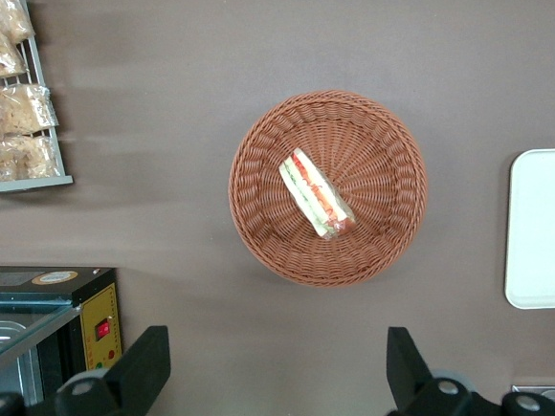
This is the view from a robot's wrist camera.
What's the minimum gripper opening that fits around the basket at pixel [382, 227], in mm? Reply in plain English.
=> Side to side, the width of the basket at pixel [382, 227] is about 292 mm.
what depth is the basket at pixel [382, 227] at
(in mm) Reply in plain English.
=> The distance between the lens and the basket at pixel [382, 227] is 593 mm.
